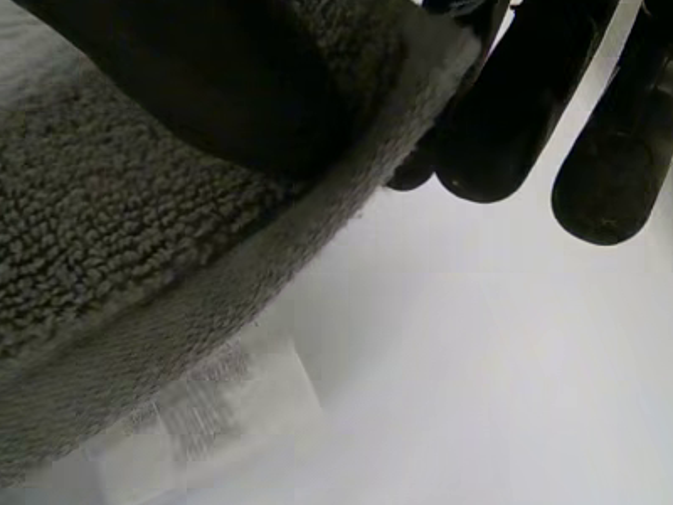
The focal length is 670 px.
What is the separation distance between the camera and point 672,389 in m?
0.520

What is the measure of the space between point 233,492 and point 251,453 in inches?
0.77

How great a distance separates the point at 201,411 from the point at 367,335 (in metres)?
0.108

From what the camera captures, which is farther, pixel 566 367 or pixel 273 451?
pixel 566 367

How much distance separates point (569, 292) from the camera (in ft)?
1.611

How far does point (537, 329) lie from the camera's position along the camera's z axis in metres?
0.460

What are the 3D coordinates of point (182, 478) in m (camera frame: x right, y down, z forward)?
(-0.069, 0.103, 0.310)

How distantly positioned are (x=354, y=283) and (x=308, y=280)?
0.030 metres

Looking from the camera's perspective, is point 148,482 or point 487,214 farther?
point 487,214

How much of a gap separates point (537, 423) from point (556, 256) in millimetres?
132

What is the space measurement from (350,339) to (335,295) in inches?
1.04

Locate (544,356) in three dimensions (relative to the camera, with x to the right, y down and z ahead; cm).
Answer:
(14.6, 7.3, 45.5)

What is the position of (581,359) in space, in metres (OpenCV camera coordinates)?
(0.180, 0.079, 0.474)

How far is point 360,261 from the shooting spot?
1.316 ft

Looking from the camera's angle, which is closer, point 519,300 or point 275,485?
point 275,485

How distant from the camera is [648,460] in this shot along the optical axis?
479 mm

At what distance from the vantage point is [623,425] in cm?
47.6

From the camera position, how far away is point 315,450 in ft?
1.137

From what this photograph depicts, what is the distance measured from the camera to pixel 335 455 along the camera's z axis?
352 millimetres

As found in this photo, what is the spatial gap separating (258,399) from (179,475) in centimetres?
5.2

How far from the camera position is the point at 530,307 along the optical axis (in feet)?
1.522
